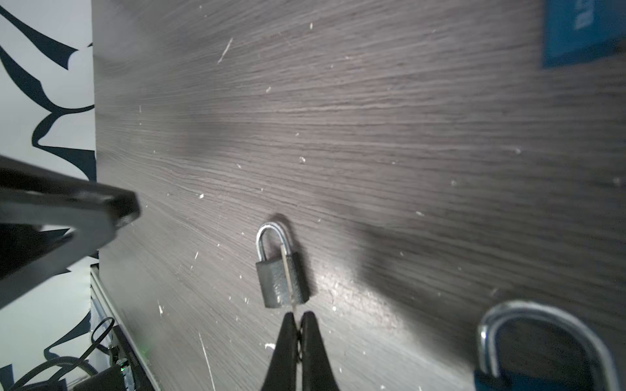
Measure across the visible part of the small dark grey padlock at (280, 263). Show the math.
True span ≈ 2.9 cm
Edge pixels: (256, 269), (299, 259)
Span in pixels = √((299 − 256)² + (269 − 259)²) = 44 px
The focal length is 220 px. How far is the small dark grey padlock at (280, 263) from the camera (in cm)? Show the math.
Distance = focal length × true span ÷ span in pixels = 220 × 2.9 ÷ 44 = 14.5 cm
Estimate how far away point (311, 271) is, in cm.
13.4
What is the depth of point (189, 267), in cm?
22.8
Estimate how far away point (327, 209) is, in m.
0.125
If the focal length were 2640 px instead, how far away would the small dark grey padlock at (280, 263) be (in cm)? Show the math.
Distance = focal length × true span ÷ span in pixels = 2640 × 2.9 ÷ 44 = 174.0 cm
